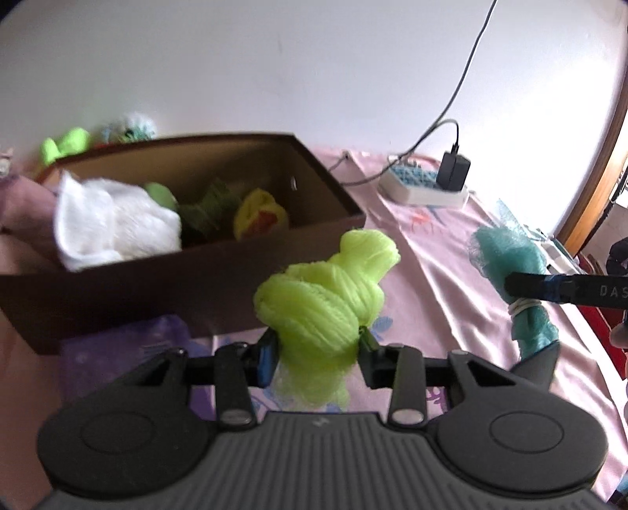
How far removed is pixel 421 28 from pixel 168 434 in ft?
2.443

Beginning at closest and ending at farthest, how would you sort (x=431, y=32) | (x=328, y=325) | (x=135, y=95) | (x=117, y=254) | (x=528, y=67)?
(x=328, y=325), (x=117, y=254), (x=135, y=95), (x=431, y=32), (x=528, y=67)

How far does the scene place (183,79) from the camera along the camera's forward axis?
44.3cm

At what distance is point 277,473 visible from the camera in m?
0.044

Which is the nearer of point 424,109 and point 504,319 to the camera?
point 504,319

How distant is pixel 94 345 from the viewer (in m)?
0.144

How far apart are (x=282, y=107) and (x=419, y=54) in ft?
1.121

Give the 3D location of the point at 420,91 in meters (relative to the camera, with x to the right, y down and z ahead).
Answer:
(0.233, -0.403, 0.584)

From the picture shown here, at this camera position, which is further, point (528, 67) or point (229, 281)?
point (528, 67)

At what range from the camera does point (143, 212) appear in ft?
0.655

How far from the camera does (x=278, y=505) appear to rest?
0.036m

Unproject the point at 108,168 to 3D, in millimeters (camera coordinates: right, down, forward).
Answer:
(-264, -112, 274)

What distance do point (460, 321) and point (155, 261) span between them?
30.4 cm

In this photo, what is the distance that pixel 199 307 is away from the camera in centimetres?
19.8

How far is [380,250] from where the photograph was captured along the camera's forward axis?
154mm

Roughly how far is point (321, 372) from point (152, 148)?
1.056 ft

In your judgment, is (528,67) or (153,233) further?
(528,67)

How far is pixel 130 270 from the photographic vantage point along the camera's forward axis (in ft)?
0.487

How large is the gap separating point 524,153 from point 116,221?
108.5 centimetres

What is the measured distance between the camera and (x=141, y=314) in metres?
0.175

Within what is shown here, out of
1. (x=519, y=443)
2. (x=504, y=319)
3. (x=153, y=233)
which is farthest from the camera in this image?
(x=504, y=319)

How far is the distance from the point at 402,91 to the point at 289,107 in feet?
0.869

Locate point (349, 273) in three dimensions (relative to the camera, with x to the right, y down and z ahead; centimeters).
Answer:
(1.3, 0.7, 14.5)
